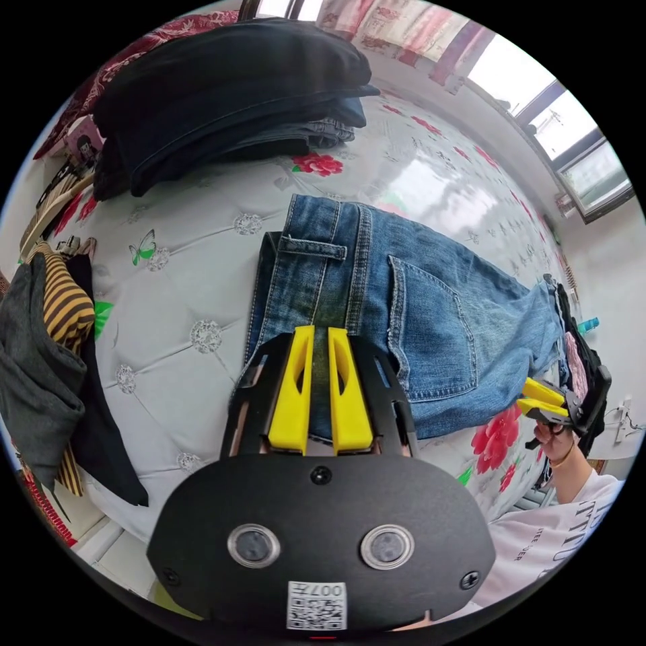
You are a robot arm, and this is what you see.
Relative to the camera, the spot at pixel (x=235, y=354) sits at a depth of 6.9 inches.
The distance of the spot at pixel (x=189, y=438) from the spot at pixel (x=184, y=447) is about 0.6 inches.
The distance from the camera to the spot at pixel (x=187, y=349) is 6.5 inches.
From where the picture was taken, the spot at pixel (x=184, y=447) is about 5.7 inches away.
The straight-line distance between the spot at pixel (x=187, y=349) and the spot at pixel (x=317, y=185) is 10.9 inches.
